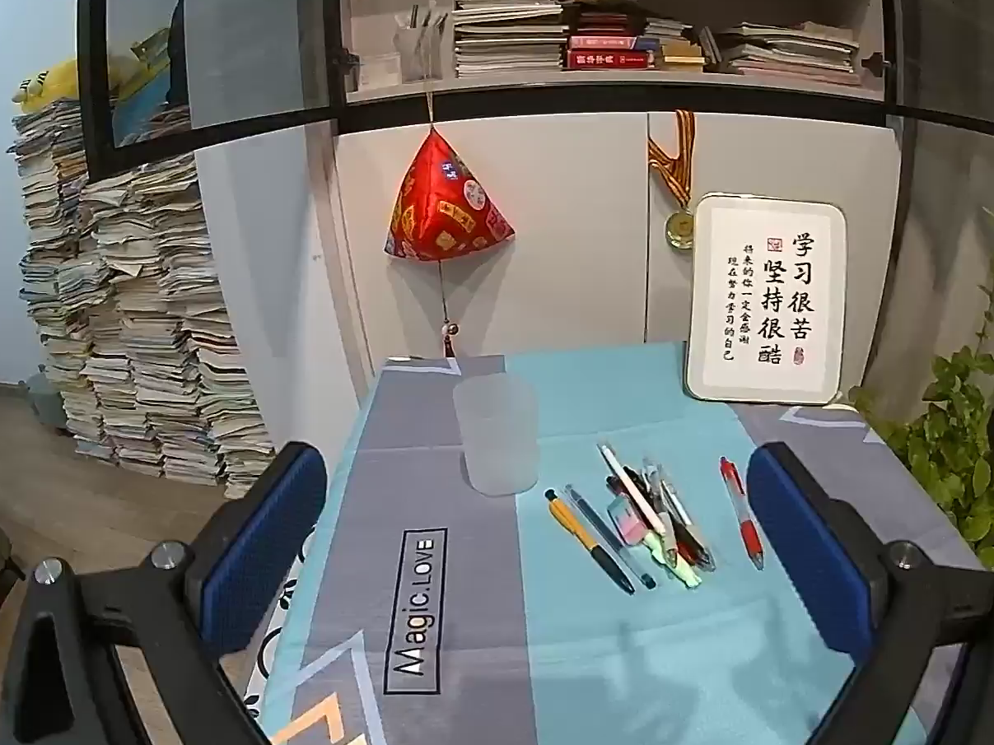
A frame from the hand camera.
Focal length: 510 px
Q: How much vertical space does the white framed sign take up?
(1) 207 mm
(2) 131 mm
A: 1
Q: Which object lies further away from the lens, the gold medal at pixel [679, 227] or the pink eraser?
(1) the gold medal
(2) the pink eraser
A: 1
